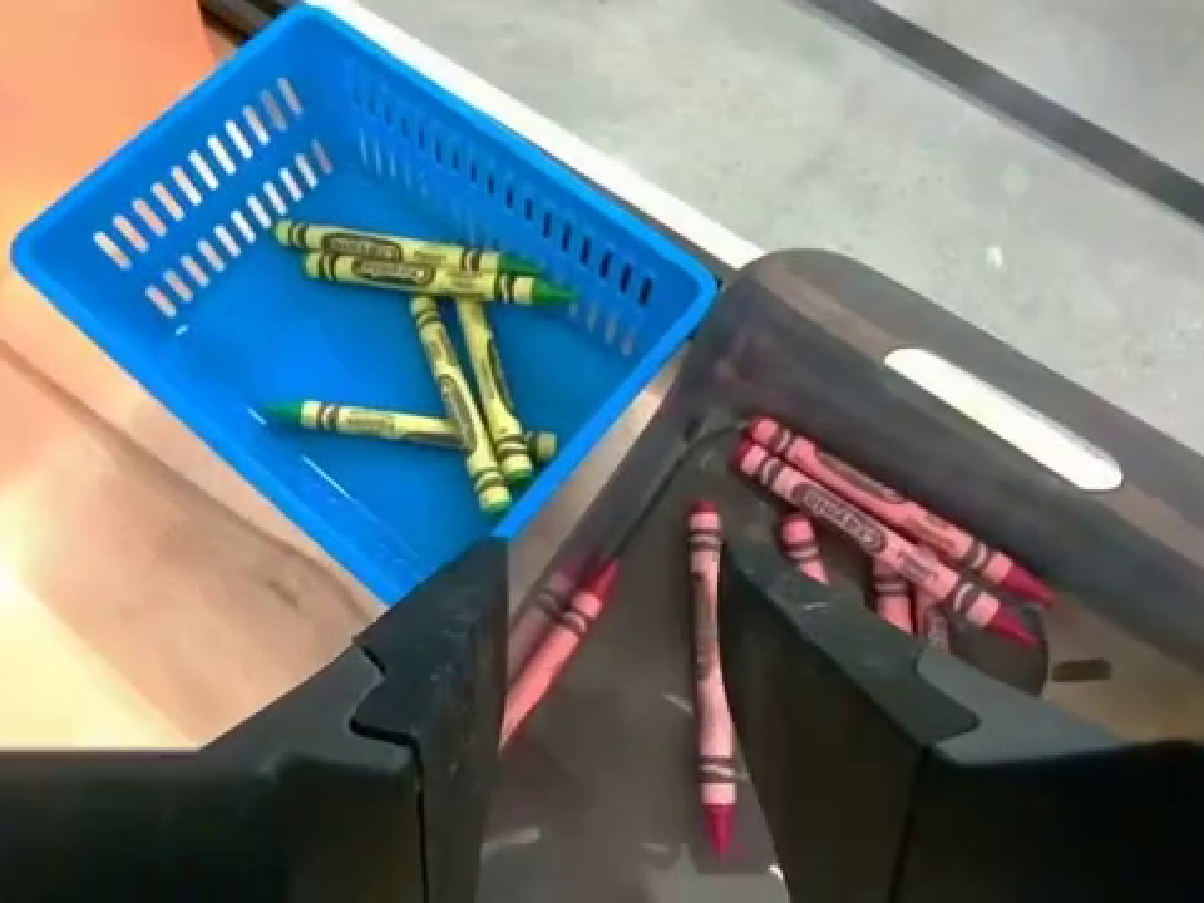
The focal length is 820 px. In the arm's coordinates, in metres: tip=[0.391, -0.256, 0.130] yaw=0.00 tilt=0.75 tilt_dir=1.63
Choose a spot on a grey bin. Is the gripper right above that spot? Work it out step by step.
Grey bin: pixel (1160, 543)
Going straight down, the gripper lands at: (613, 687)
Gap right in the image: about 0.126 m
Gap up in the image: about 0.027 m
Image right, in the arm's axes = (cos(yaw), sin(yaw)) = (cos(0.00), sin(0.00)) = (1.000, 0.000)
Image up, in the arm's axes = (-sin(yaw), cos(yaw)) = (0.000, 1.000)
Move = gap right * image right + gap up * image up = 0.126 * (1.000, 0.000) + 0.027 * (0.000, 1.000) = (0.126, 0.027) m
Target = tip + move = (0.391, -0.256) + (0.126, 0.027) = (0.517, -0.229) m
Distance to move = sqrt(0.126^2 + 0.027^2) = 0.129 m
Lined up (within 0.02 m)? 0.129 >= 0.02, so no
